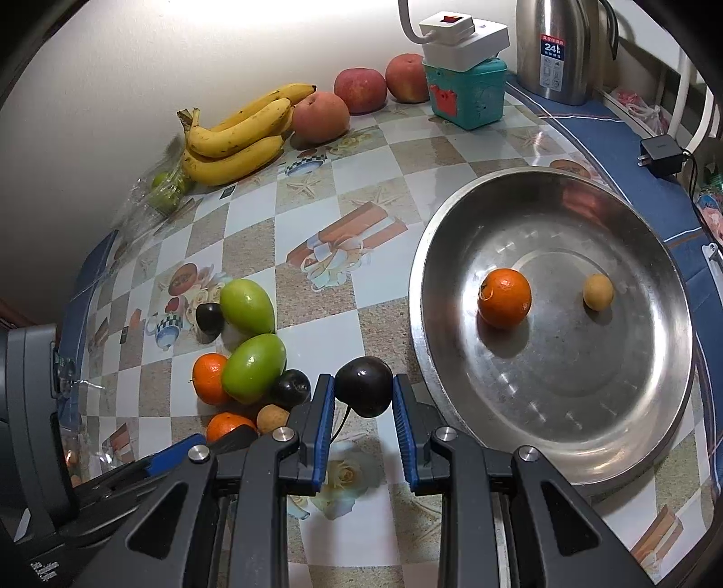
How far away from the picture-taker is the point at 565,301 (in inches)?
6.40

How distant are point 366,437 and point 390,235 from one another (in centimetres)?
15.5

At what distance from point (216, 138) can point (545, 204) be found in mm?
391

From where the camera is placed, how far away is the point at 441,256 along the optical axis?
0.18 metres

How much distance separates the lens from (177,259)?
295 millimetres

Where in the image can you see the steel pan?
[633,407]

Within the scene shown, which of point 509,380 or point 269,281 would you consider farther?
point 269,281

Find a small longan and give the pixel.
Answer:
(598, 291)

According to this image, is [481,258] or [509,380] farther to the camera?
[481,258]

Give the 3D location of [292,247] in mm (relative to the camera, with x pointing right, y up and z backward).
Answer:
(-62, 58, -243)

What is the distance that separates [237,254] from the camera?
0.26 m

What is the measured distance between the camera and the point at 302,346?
0.20 metres

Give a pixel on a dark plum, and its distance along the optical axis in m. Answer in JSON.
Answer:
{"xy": [363, 391], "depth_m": 0.119}

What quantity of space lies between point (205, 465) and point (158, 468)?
12.8cm

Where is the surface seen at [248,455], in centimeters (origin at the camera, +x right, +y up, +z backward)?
(-3.2, -4.2, -6.8)

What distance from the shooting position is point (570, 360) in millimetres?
147

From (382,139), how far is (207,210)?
0.797ft

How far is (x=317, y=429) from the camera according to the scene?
0.278ft

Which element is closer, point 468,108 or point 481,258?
point 481,258

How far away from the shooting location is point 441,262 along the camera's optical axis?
0.581 feet
